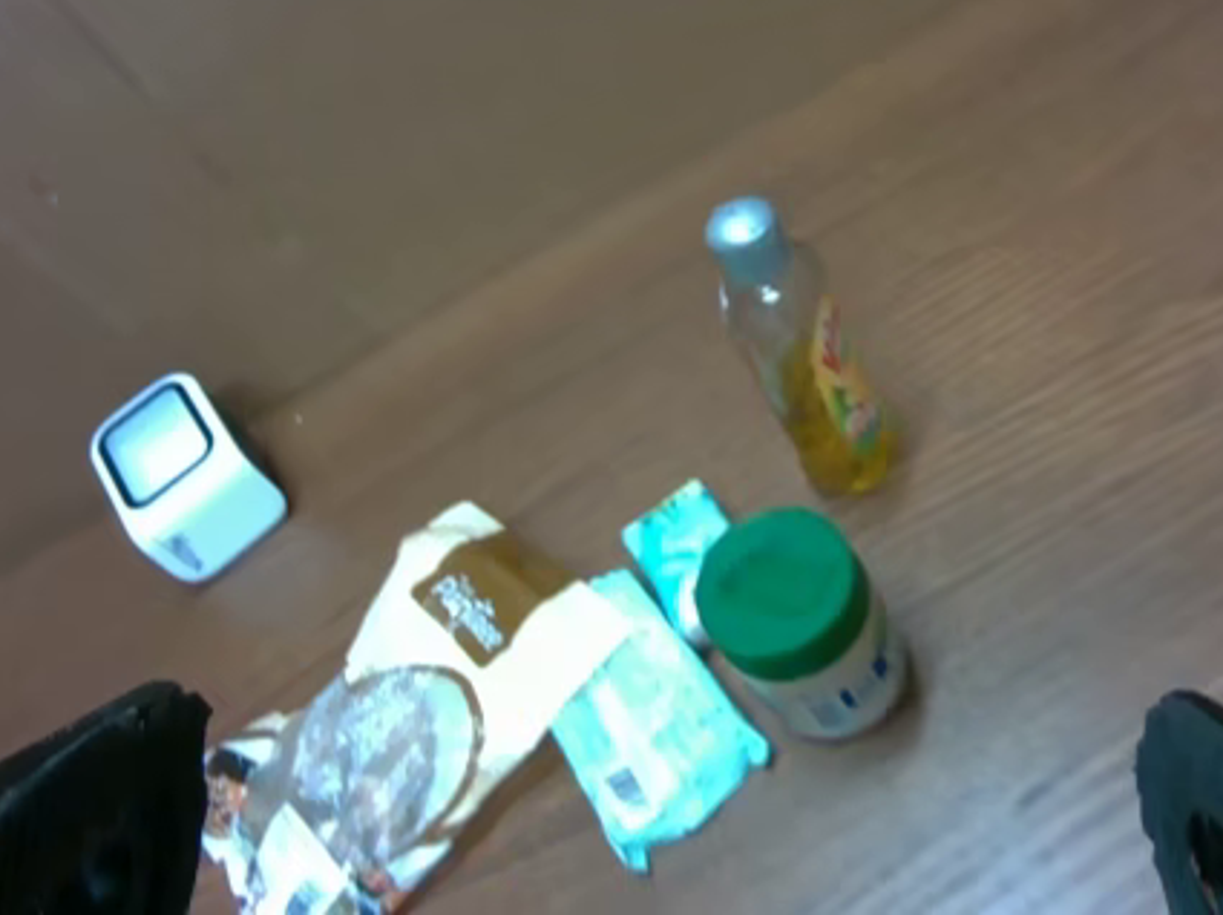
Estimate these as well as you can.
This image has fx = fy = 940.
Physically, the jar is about 9.8 centimetres in length.
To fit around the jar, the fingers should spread 5.9 centimetres.
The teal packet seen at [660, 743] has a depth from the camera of 40.5 centimetres.
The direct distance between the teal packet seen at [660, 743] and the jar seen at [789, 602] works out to 10.5 centimetres.
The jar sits 35.1 centimetres from the camera.
